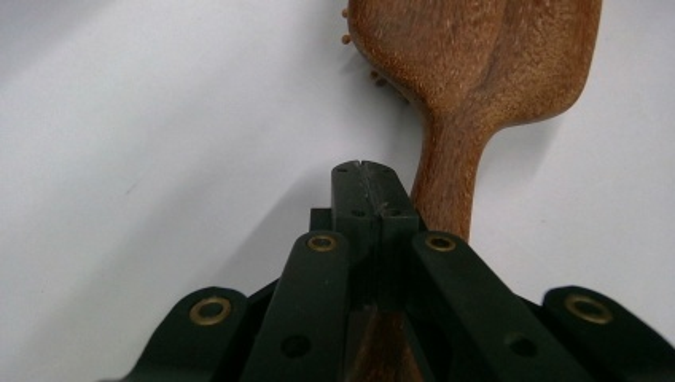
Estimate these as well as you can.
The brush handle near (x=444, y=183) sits 3.8 in from the camera.
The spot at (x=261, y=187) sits 4.6 in from the camera.
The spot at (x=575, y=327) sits 1.9 in from the camera.
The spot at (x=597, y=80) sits 6.1 in from the camera.
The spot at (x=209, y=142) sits 4.6 in from the camera.
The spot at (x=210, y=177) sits 4.5 in from the camera.
